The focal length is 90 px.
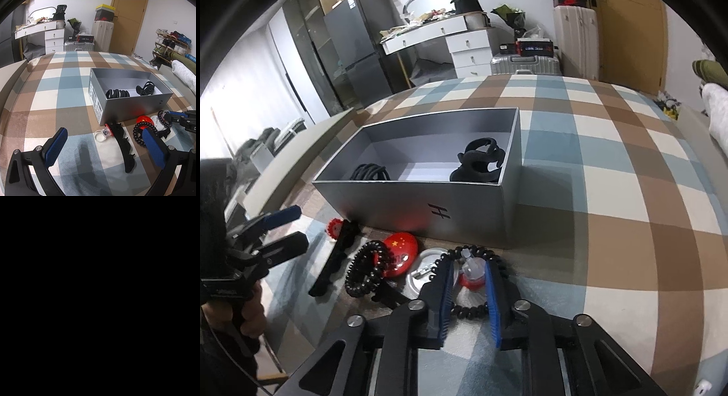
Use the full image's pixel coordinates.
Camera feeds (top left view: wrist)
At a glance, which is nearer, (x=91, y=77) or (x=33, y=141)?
(x=33, y=141)

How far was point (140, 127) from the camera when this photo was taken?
15.8 cm

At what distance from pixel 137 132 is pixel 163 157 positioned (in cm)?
10.8

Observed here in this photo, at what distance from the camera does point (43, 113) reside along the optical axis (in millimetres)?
161

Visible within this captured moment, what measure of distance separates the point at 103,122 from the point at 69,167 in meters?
0.09

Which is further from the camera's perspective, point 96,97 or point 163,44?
point 163,44

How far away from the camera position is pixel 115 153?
12.5 centimetres

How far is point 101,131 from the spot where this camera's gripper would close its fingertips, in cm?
3.0

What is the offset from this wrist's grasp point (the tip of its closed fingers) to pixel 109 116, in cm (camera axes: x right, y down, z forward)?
(0.9, -1.2, 1.9)

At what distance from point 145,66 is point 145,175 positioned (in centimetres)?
54.0

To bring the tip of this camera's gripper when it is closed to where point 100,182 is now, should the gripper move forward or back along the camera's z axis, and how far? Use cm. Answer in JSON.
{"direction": "back", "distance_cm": 4.0}

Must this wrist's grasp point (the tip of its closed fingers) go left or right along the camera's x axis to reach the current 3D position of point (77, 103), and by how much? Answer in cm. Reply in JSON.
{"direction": "left", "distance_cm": 5.3}

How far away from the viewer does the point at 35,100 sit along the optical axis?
7.17 inches

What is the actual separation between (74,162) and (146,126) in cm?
14.5

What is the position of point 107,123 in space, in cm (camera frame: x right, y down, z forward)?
(1.6, 4.6, 16.0)

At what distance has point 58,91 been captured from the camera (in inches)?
8.45

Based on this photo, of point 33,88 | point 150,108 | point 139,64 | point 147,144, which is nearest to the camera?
point 147,144

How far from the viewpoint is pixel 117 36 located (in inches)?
71.83

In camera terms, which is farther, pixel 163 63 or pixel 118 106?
pixel 163 63

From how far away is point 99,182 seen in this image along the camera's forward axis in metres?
0.09

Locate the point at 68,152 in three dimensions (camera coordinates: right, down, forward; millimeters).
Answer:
(-46, 80, 118)

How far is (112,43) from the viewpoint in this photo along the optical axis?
76.57 inches

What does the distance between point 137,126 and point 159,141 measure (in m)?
0.09

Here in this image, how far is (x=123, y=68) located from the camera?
377mm

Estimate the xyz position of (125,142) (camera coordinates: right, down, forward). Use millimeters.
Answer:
(44, 72, 132)

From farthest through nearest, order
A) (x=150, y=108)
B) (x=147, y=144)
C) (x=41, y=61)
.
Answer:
(x=41, y=61) > (x=150, y=108) > (x=147, y=144)

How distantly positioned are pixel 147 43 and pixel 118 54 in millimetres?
1810
